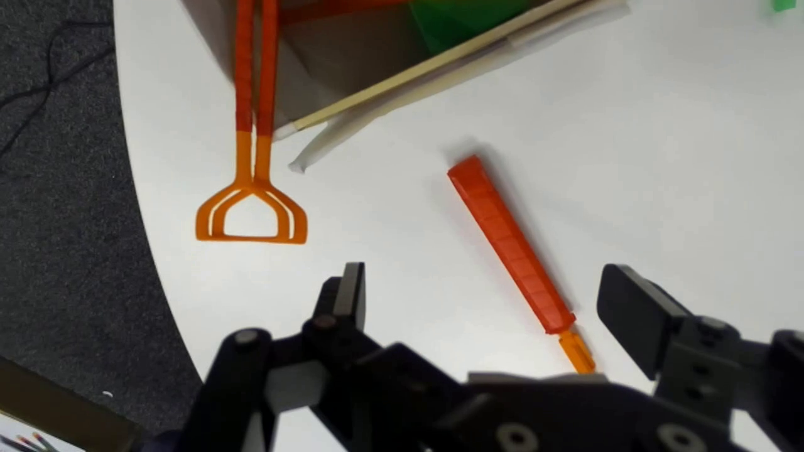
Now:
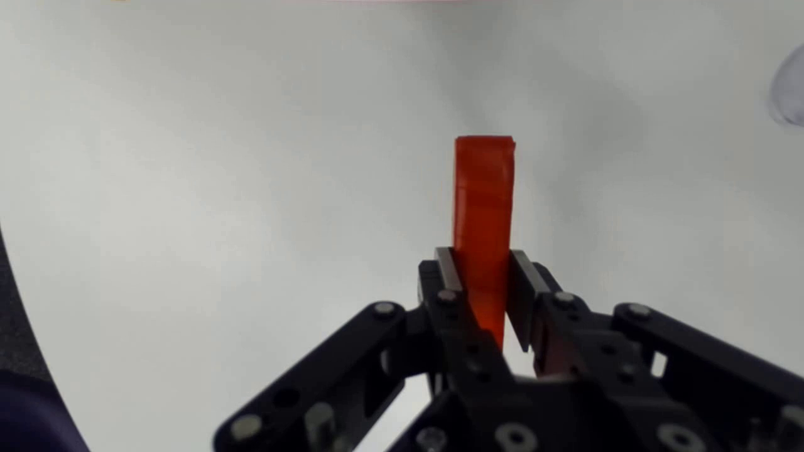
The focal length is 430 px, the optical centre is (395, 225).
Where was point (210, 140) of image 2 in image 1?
[324, 255]
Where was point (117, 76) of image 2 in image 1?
[246, 224]
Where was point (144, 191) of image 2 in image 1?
[282, 302]
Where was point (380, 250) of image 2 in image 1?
[479, 310]
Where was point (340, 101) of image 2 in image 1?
[421, 204]
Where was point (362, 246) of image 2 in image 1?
[462, 310]
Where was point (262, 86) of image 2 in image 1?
[356, 207]
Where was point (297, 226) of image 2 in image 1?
[406, 305]
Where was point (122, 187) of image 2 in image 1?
[264, 303]
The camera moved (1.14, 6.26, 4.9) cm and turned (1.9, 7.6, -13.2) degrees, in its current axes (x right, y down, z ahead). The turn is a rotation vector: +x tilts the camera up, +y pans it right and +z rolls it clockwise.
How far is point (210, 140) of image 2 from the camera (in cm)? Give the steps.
Match in image 1: (324, 255)
Lens distortion: small
Without the rotation = (324, 255) rotated by (-1.9, -7.6, 13.2) degrees = (257, 246)
Parallax in y = 246 - 140 = 106 px
Pixels from centre = 246 - 225 = 21 px
Depth = (focal length × move down - pixels from centre × move ahead) / parallax = (430 × 6.26 - 21 × 4.9) / 106 = (2691.8 - 102.9) / 106 = 2588.9 / 106 = 24.4 cm
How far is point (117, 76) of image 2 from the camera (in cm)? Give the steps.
Match in image 1: (246, 224)
Lens distortion: small
Without the rotation = (246, 224) rotated by (-1.9, -7.6, 13.2) degrees = (182, 196)
Parallax in y = 196 - 76 = 120 px
Pixels from centre = 196 - 225 = -29 px
Depth = (focal length × move down - pixels from centre × move ahead) / parallax = (430 × 6.26 - (-29) × 4.9) / 120 = (2691.8 - (-142.1)) / 120 = 2833.9 / 120 = 23.6 cm
